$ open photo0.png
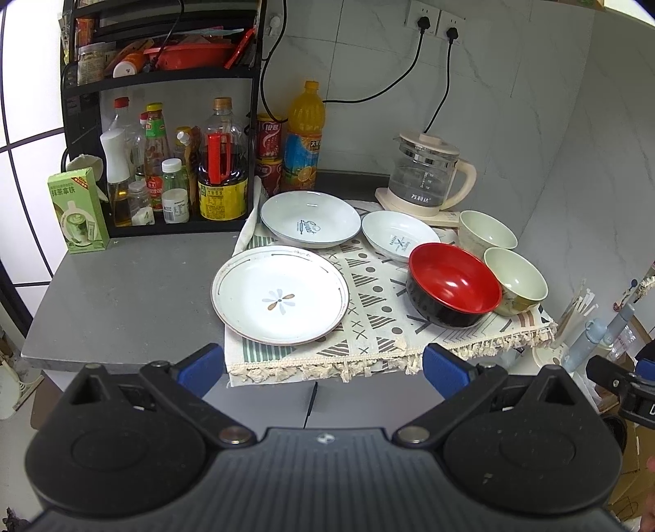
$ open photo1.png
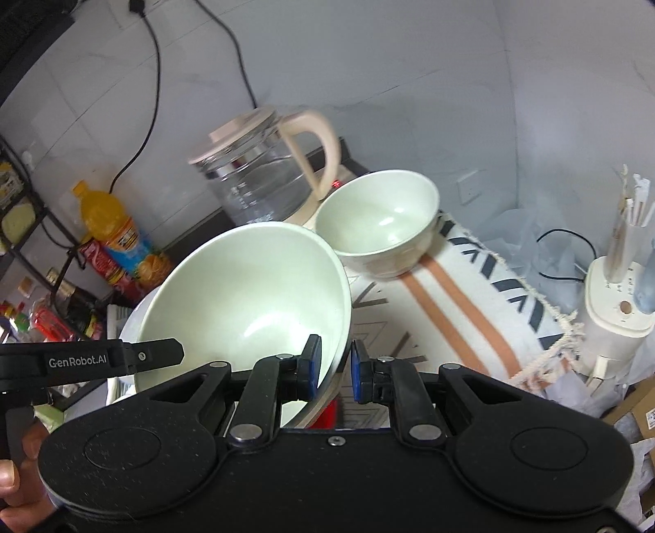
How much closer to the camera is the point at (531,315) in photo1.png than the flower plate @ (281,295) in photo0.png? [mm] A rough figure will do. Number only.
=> 203
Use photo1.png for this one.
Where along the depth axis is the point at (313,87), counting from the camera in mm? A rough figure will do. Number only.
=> 517
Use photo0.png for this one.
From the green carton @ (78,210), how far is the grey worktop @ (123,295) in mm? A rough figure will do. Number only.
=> 195
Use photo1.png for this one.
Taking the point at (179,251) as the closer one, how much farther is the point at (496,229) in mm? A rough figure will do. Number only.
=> 328
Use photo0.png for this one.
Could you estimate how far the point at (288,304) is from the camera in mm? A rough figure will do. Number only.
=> 455
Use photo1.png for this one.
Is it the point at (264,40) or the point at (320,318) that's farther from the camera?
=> point at (264,40)
